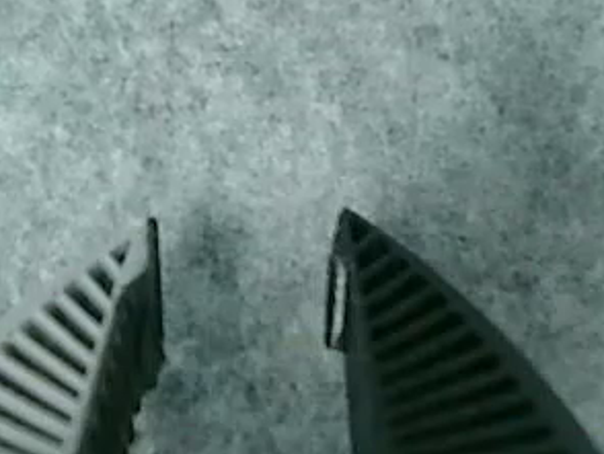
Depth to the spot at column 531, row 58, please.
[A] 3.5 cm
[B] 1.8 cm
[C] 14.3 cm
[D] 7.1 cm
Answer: C
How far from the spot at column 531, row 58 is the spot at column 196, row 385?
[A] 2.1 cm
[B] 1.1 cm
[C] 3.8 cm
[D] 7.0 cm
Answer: D
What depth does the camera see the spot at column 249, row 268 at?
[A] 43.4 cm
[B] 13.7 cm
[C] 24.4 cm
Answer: B
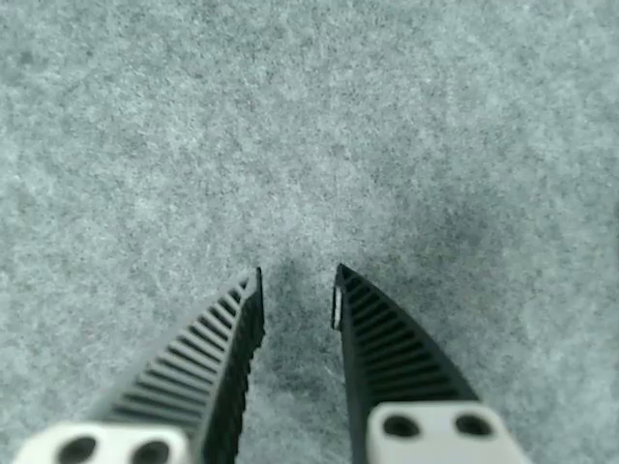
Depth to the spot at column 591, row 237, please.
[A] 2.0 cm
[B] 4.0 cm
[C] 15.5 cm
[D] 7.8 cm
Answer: C
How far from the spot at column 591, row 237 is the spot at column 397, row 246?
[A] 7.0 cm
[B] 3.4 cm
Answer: A
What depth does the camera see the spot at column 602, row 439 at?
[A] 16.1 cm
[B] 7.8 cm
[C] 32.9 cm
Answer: A
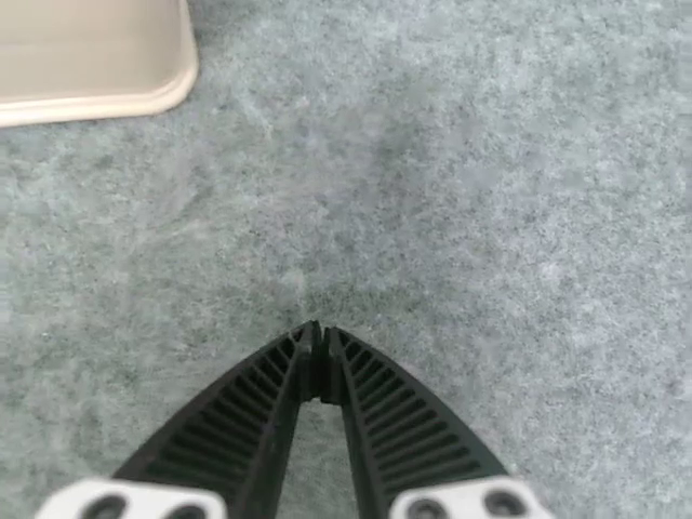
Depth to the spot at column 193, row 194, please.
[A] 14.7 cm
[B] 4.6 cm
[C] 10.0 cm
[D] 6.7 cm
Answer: A
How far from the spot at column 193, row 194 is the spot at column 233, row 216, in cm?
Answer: 1.4 cm
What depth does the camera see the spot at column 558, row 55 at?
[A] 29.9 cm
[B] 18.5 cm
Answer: B
